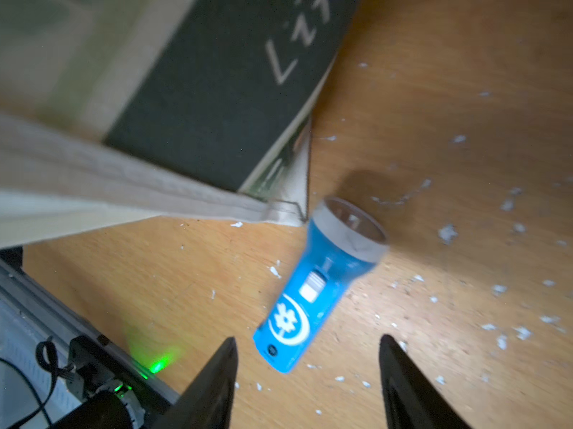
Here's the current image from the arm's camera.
Prompt: Report the depth value at the spot at (507, 235). (Unit: cm) Roughly is fine.
Response: 13

Prompt: At what distance from the camera does the spot at (379, 414) appear, in cm? Roughly is fine.
Response: 17

Prompt: Which one is closer to the lens, the spot at (513, 235) or the spot at (148, 233), in this image?
Response: spot at (513, 235)

